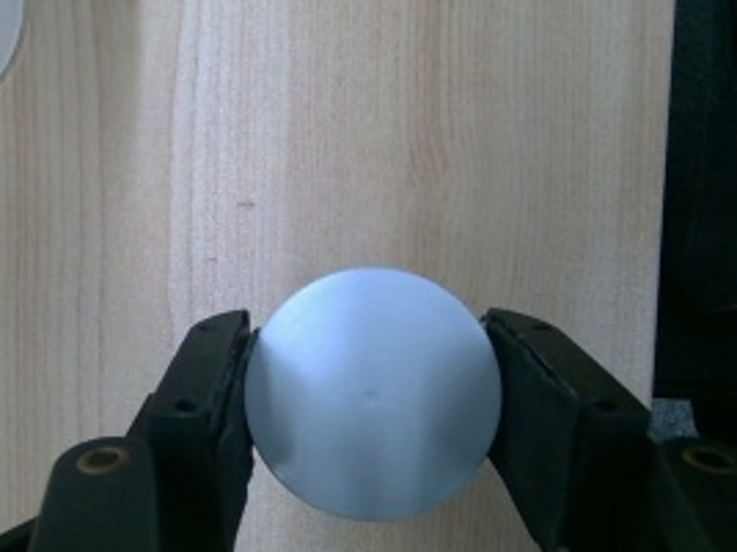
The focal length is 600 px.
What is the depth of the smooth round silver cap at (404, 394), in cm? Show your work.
Actual size ≈ 3.5 cm
Edge pixels: (246, 394), (499, 394)
Size in the image = 499 - 246 = 253 px
Distance = focal length × actual size / size in the image = 600 × 3.5 / 253 = 8.3 cm
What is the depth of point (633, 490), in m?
0.07
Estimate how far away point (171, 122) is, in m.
0.15
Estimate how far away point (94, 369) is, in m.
0.15
